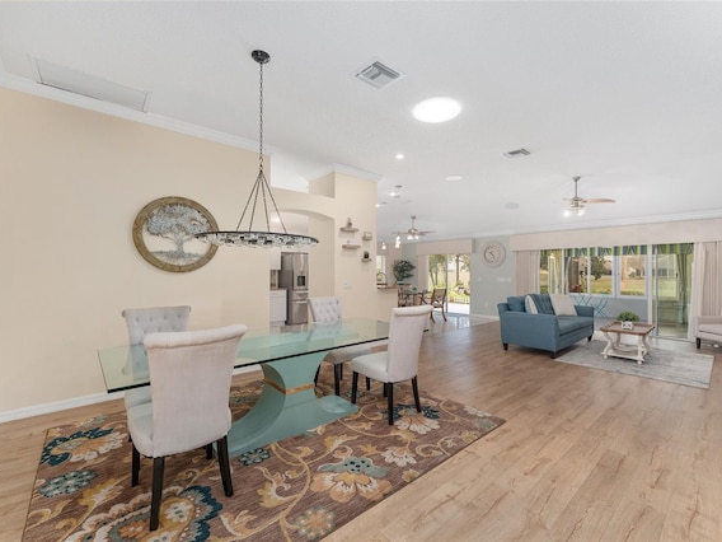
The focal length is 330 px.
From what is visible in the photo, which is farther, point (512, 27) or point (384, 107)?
point (384, 107)

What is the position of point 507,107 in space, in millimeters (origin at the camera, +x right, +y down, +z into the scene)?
(1404, -1551, 3053)

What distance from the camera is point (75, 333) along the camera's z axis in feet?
10.6

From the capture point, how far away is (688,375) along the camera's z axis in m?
3.91

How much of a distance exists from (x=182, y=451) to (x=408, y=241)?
10.6 m

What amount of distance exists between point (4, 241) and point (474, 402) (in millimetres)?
4430

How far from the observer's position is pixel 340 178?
4992 mm

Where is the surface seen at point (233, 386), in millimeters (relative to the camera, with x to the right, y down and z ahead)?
(-1412, 1286, 3764)

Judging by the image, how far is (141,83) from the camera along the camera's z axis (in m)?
2.92

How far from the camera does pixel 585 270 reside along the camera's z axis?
8046mm

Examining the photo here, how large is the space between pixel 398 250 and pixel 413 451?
10011 mm

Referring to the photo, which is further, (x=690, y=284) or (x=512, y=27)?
(x=690, y=284)

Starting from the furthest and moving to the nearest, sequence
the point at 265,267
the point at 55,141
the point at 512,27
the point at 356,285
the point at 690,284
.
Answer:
the point at 690,284
the point at 356,285
the point at 265,267
the point at 55,141
the point at 512,27

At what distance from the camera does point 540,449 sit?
236 centimetres

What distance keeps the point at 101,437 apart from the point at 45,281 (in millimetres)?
1508

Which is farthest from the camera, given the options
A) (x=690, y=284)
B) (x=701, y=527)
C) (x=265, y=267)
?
(x=690, y=284)

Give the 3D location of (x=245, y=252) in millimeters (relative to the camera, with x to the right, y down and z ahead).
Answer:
(-1424, -232, 4212)

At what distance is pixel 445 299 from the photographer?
9796 millimetres

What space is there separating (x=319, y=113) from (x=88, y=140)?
221 cm

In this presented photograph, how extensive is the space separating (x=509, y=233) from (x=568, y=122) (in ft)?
19.5

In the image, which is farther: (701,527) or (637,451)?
(637,451)

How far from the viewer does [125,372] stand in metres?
2.04

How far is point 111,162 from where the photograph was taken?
339 cm
